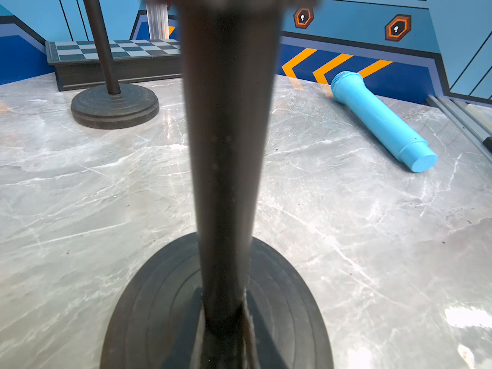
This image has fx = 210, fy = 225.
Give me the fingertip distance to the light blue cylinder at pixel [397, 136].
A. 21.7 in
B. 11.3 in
B.
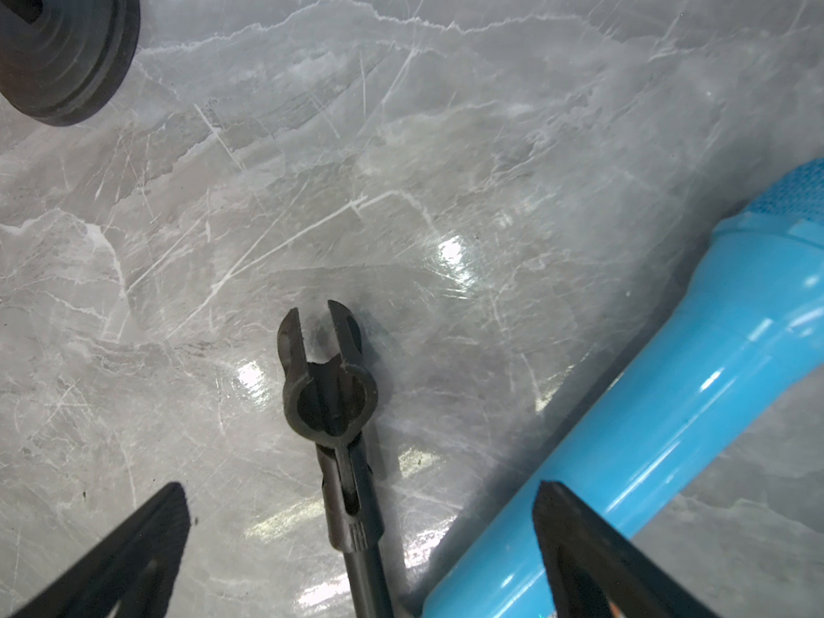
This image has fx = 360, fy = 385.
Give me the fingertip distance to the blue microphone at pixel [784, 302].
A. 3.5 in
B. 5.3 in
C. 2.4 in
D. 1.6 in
B.
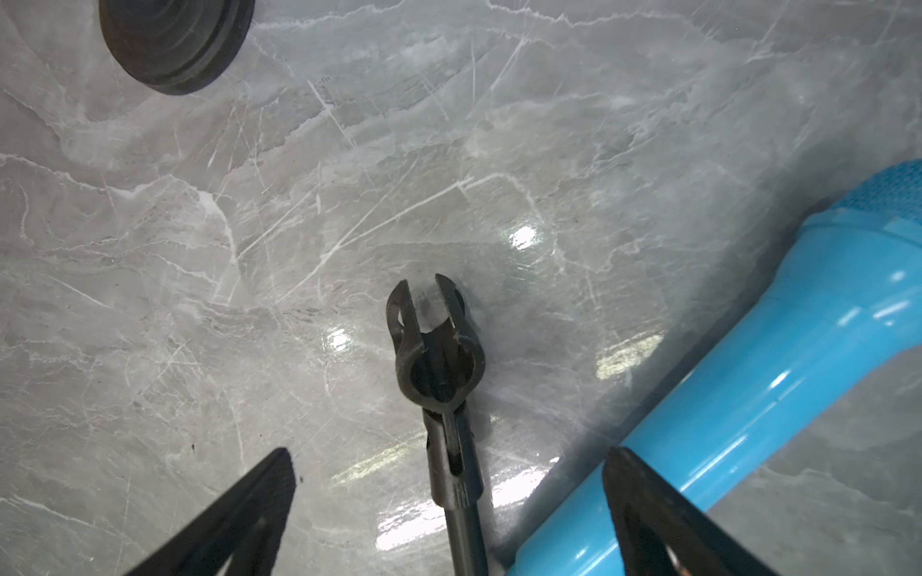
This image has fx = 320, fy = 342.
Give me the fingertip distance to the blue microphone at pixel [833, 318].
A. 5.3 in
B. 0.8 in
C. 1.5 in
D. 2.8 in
A.
